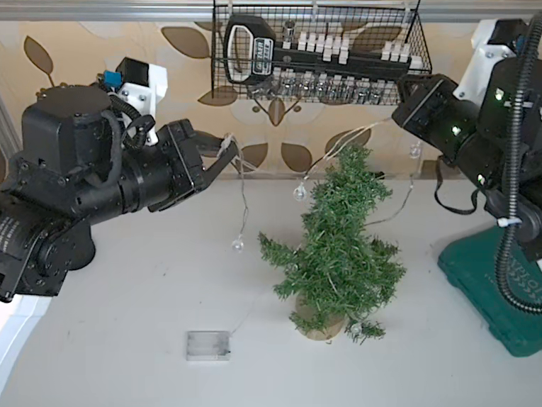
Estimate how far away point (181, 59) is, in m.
1.026
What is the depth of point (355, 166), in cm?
70.7
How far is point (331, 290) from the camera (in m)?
0.786
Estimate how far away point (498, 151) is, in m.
0.490
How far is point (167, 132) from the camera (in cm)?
48.2
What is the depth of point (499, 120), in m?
0.457
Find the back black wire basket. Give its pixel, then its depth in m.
(273, 42), 0.843 m
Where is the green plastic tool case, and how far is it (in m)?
(466, 274), 1.014 m
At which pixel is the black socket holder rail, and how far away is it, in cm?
(253, 51), 86.1 cm
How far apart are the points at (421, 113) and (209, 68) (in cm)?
40.1
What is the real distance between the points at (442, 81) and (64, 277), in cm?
41.1
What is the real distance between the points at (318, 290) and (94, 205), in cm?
42.6
